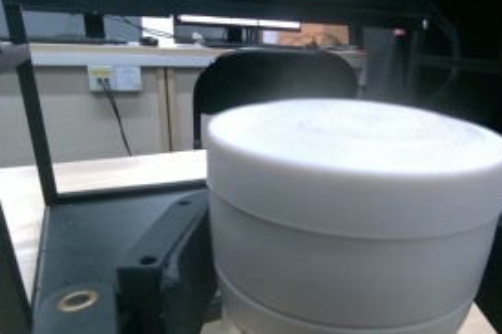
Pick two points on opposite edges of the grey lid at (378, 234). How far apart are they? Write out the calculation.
Real size ≈ 5.1 cm
Edges: (212, 234), (493, 234)
Apparent size = 493 - 212 = 281 px
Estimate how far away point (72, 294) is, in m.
0.066
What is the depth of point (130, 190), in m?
0.383
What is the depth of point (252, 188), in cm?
6.2
